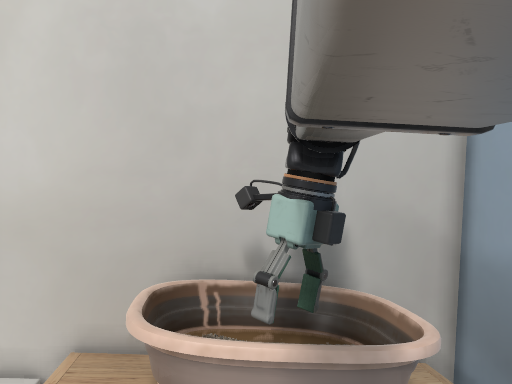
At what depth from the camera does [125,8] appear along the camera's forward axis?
73.4 centimetres

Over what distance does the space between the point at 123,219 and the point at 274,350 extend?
40.0cm

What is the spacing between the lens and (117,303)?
725mm

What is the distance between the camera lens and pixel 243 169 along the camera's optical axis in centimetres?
74.9

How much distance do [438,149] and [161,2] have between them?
19.82 inches

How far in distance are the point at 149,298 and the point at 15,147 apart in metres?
0.33

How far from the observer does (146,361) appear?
27.41 inches

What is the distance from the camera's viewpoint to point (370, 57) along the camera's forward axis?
7.8 centimetres

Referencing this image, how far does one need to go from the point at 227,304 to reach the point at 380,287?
251 millimetres

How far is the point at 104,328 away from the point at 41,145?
0.962 ft

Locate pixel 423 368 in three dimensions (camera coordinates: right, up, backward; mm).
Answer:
(263, -277, -746)

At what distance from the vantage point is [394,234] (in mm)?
774

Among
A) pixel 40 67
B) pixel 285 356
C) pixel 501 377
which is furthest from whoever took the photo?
pixel 40 67

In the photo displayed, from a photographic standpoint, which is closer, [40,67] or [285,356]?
[285,356]

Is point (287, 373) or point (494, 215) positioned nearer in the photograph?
point (287, 373)

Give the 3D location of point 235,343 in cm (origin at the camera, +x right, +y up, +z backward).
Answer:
(-1.8, -13.1, -41.0)

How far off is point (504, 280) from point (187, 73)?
21.89 inches

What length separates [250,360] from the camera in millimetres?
405

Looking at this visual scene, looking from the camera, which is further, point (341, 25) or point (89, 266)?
point (89, 266)

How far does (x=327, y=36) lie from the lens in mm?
68

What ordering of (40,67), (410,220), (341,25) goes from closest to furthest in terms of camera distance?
(341,25)
(40,67)
(410,220)

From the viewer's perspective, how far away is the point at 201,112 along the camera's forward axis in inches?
29.27

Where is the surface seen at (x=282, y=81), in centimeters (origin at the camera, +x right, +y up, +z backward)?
(4.2, 17.6, -75.8)
